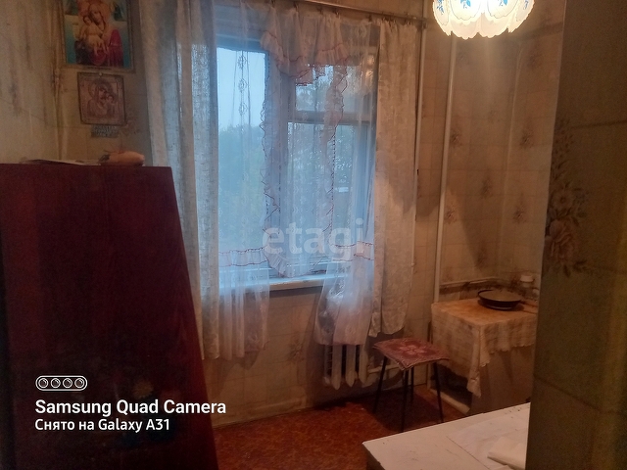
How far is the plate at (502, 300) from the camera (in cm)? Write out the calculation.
Endpoints: (477, 296), (521, 301)
Real span: about 30.1 cm
Span in the image = sqrt((521 - 477)^2 + (301 - 296)^2) = 44 px
Focal length: about 450 px
Distance = focal length * real span / span in the image = 450 * 30.1 / 44 = 307.8 cm
